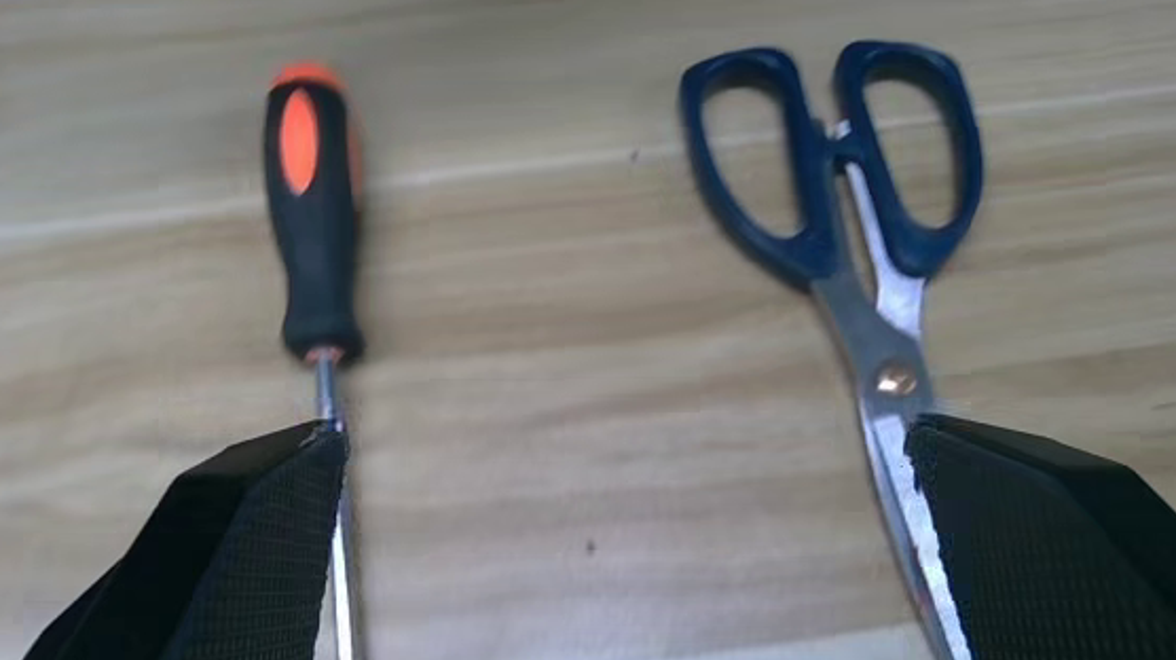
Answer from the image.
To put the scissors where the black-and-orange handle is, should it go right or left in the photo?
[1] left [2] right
[1] left
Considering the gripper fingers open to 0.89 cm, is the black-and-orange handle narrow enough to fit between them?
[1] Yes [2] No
[2] No
